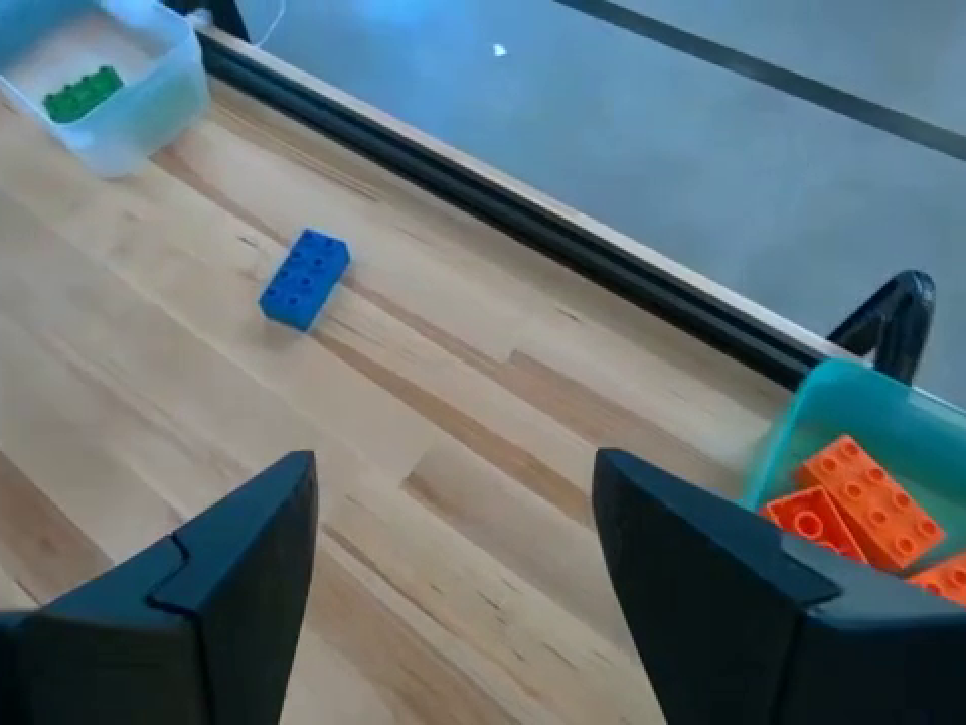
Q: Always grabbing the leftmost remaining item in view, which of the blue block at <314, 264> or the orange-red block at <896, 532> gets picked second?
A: the orange-red block
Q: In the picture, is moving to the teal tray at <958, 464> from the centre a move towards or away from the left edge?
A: away from
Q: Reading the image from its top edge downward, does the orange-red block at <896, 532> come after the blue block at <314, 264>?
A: yes
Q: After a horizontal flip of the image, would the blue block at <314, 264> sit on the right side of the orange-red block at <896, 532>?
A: yes
